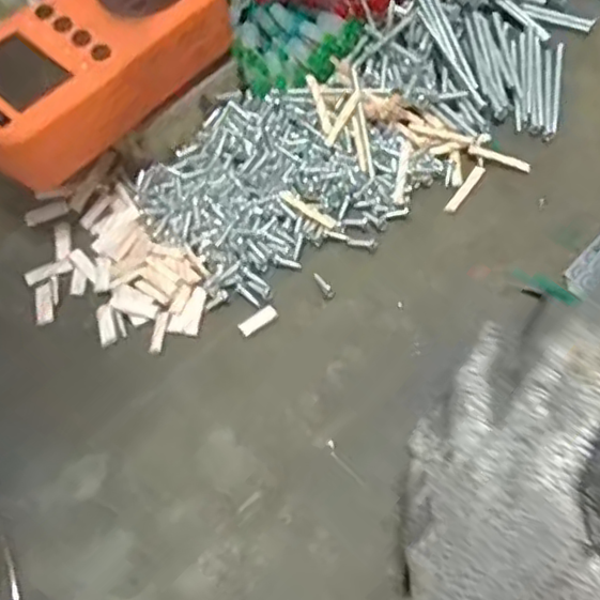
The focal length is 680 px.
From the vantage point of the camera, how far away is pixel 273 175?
1.129 ft

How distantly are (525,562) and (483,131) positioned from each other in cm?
24.7

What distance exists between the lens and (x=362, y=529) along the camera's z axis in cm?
25.5

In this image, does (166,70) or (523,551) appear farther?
(166,70)

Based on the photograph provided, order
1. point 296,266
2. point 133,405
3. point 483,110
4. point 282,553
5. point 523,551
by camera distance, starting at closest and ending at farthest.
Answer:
point 523,551
point 282,553
point 133,405
point 296,266
point 483,110

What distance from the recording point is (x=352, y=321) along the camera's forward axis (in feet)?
1.003

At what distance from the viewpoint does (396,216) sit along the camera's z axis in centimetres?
32.9

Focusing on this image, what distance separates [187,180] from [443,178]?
0.416 feet

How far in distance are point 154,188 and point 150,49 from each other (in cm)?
6.4

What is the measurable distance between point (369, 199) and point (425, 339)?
79mm

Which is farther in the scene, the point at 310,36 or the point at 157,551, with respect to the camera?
the point at 310,36

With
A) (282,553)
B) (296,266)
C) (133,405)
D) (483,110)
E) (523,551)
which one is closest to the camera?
(523,551)

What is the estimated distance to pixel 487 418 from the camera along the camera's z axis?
8.11 inches

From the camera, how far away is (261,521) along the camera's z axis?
10.28 inches

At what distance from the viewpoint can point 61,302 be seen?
12.81 inches

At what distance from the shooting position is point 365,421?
0.283 metres

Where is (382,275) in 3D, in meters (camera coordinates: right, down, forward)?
(0.039, -0.011, 0.316)

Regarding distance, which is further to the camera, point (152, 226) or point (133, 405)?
point (152, 226)

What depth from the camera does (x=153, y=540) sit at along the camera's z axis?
262 mm

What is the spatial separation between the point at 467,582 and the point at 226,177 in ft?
0.773

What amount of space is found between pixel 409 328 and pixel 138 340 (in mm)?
121

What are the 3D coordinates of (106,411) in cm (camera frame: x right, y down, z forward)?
(-8.1, 4.8, 29.3)

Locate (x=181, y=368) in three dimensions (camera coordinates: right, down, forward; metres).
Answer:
(-0.051, 0.030, 0.299)
